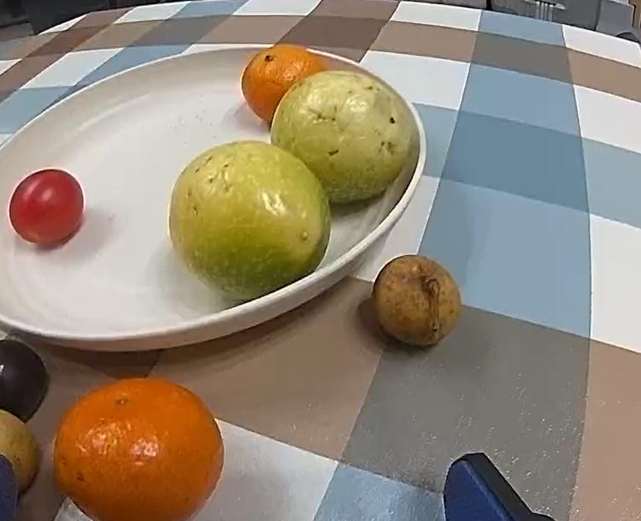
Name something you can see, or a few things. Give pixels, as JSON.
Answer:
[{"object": "cream plate", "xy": [50, 315]}]

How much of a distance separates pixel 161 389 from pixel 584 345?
0.378ft

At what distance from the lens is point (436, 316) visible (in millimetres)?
124

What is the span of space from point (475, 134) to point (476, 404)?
0.128 m

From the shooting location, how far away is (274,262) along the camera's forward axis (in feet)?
0.417

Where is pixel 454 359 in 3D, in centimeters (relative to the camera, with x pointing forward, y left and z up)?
(13.7, -3.7, -2.6)

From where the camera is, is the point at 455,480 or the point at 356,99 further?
the point at 356,99

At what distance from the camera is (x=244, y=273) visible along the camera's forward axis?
128mm

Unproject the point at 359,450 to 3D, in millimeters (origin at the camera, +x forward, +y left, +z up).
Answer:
(120, -10, -45)

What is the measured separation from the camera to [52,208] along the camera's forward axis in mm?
166

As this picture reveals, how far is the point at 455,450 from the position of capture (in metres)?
0.118

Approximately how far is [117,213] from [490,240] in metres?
0.134

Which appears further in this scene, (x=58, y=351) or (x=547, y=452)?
(x=58, y=351)

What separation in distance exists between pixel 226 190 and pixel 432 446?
0.260 feet

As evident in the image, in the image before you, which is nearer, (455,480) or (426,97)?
(455,480)

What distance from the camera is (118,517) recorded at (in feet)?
0.291

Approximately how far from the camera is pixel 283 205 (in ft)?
0.409

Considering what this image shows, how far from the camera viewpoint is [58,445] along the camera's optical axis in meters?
0.094
